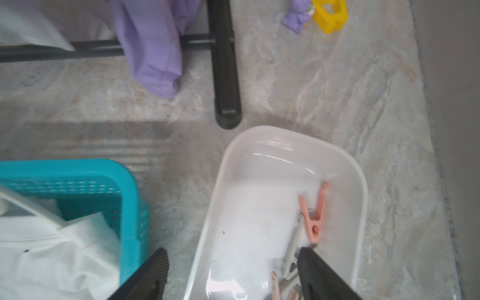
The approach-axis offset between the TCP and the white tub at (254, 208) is 12.3 cm.
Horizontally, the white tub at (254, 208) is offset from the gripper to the right.
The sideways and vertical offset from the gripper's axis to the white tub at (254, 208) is 3.0 cm right and 7.8 cm down.
